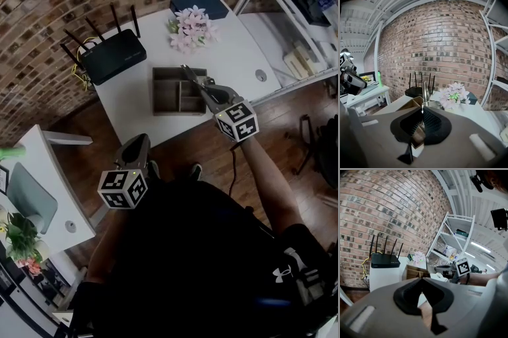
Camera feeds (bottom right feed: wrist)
If I'm looking through this camera, how far away is the spot at pixel (402, 242)? -> around 60 cm
Straight-line distance, the spot at pixel (426, 226) to the container located at (411, 272)? -> around 72 cm
camera to the container located at (411, 272) distance pls -> around 32 cm
distance from the spot at pixel (402, 242) to the spot at pixel (375, 264)? -> around 42 cm
